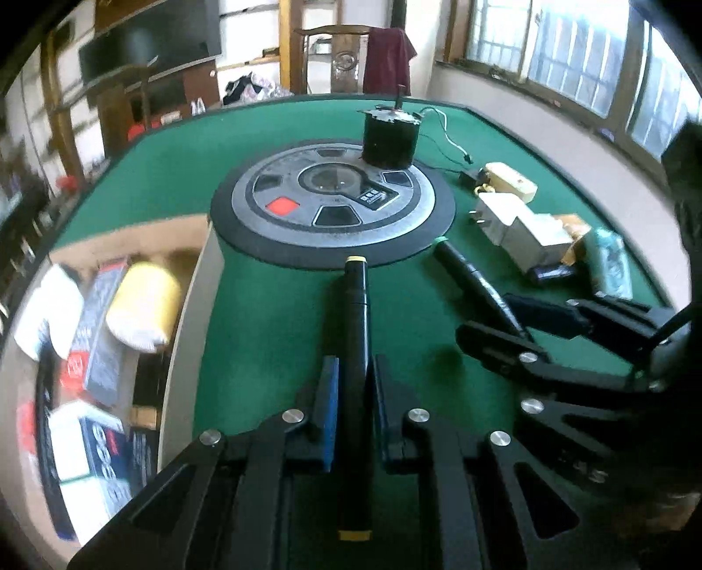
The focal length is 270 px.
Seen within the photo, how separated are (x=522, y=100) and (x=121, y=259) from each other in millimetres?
1605

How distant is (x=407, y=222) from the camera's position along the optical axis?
7.98 inches

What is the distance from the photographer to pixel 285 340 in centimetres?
13.9

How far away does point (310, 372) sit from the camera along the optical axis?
13.0 centimetres

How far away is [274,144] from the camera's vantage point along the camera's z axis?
11.63 inches

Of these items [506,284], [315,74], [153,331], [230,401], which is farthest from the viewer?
[315,74]

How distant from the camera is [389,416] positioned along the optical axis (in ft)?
0.259

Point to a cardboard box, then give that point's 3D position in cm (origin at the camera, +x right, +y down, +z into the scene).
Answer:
(193, 306), at (-7.7, 0.4, 11.5)

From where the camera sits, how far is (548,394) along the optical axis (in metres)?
0.074

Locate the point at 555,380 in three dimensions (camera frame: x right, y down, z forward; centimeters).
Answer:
(7.1, 2.9, 7.2)

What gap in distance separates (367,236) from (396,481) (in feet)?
0.508

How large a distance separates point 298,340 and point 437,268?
103 mm

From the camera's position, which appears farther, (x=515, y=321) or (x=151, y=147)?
(x=151, y=147)

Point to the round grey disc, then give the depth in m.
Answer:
[334, 197], 0.218 m

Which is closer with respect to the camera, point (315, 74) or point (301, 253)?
point (301, 253)

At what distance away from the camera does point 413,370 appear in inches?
5.22

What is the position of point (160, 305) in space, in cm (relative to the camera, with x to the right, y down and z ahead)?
(-8.9, 0.4, 10.2)

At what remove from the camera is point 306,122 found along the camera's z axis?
35.3 centimetres

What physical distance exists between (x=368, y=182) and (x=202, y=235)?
0.158 metres
